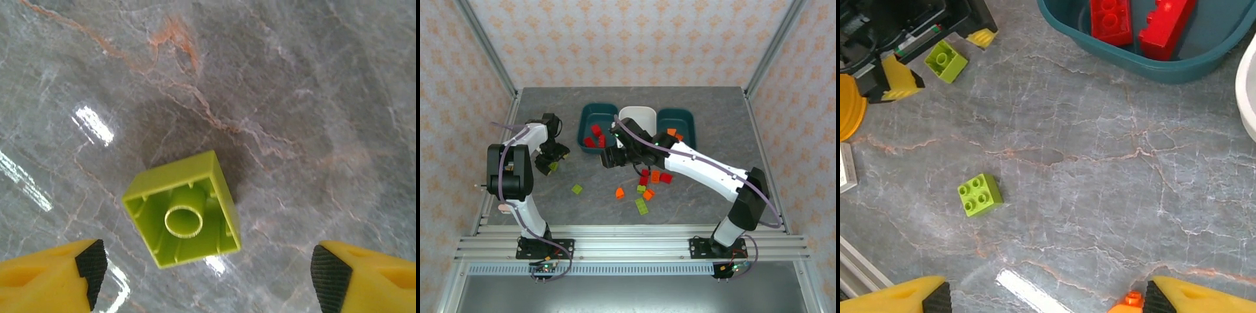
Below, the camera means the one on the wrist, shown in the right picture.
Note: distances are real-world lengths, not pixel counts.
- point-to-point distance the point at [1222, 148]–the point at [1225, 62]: 7 cm
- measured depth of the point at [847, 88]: 40 cm
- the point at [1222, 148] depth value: 26 cm
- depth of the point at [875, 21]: 23 cm
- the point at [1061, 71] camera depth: 33 cm
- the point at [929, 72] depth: 39 cm
